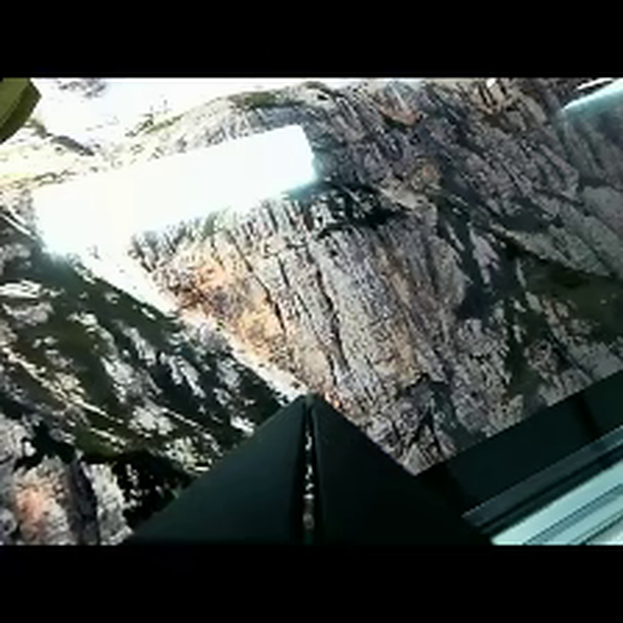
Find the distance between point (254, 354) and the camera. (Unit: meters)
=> around 0.393 meters
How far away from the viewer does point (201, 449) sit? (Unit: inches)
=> around 14.7 inches
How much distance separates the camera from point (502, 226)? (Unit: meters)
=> around 0.454 meters
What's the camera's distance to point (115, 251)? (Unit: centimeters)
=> around 39.5 centimeters
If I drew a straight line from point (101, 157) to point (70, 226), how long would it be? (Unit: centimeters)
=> around 5.0 centimeters
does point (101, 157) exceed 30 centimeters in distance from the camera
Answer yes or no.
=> yes
